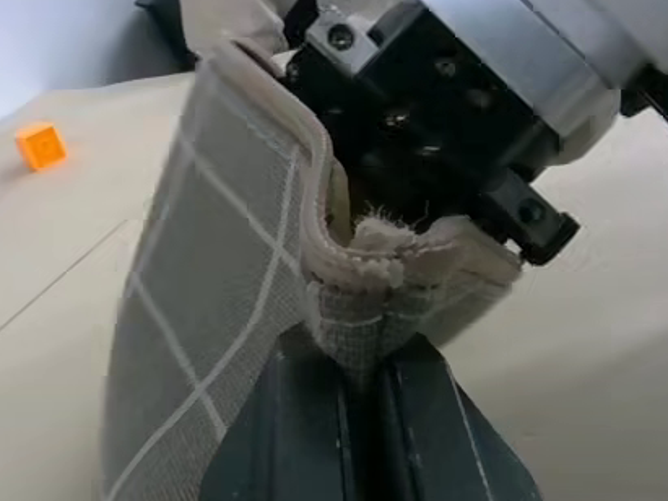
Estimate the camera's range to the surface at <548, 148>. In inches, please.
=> Looks like 4.8in.
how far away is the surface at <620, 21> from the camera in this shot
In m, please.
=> Close to 0.099m.
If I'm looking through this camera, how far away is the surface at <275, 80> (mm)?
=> 132mm.
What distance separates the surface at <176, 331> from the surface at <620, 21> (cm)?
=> Best guess: 10.3cm.
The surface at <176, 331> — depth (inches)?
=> Close to 5.6in.
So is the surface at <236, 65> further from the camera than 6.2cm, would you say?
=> Yep
